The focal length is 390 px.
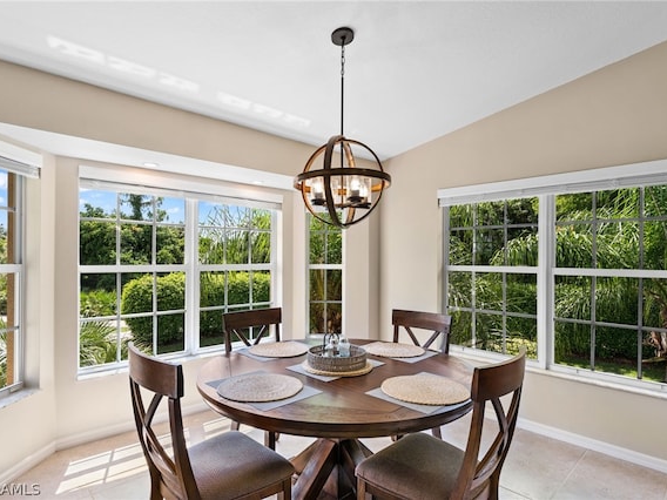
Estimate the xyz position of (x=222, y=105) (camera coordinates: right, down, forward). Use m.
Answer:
(-0.81, -1.05, 2.83)

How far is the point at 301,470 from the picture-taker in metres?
2.29

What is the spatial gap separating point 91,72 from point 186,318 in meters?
2.17

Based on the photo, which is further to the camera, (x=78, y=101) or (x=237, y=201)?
(x=237, y=201)

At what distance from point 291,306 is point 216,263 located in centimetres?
95

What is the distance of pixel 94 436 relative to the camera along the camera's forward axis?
2935mm

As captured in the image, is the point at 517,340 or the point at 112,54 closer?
the point at 112,54

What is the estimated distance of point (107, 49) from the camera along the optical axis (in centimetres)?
212

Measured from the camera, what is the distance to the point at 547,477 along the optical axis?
2.51m

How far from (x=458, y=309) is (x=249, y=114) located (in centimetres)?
261

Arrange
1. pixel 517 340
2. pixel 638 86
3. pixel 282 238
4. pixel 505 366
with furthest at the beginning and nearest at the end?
pixel 282 238 > pixel 517 340 > pixel 638 86 > pixel 505 366

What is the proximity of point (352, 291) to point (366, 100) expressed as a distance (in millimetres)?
2015

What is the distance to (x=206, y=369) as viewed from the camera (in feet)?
6.89

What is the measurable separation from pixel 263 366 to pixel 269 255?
221 centimetres

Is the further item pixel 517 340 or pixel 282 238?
pixel 282 238

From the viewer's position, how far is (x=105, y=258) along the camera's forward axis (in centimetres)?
317

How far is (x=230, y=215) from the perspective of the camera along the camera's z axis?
3.98 m

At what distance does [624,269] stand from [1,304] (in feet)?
14.2

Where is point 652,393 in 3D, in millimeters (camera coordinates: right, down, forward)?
(2173, 981, 2663)

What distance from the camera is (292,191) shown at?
4.28 meters

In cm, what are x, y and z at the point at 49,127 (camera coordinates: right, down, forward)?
(-166, -72, 228)

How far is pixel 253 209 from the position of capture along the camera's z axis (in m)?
4.14

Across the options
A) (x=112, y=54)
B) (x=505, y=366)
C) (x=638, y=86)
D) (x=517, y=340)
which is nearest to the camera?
(x=505, y=366)
